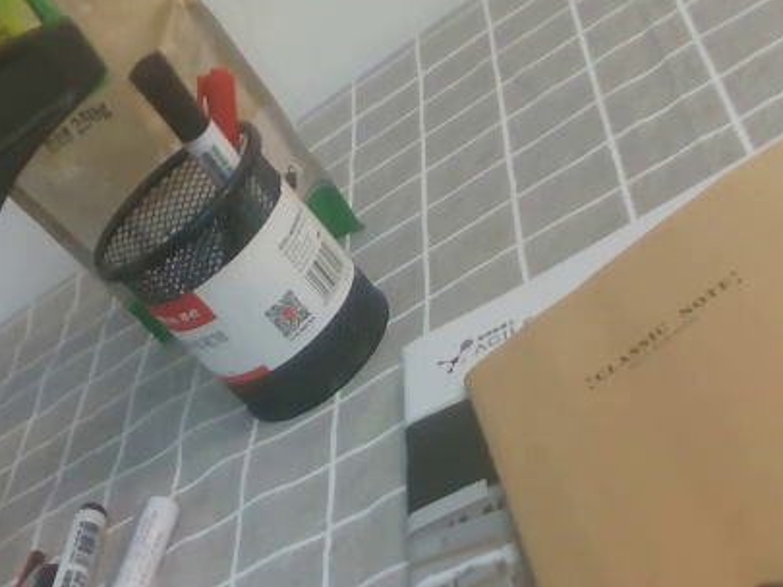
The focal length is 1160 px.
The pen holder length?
120mm.
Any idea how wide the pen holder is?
76mm.
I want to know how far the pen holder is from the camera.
471mm.
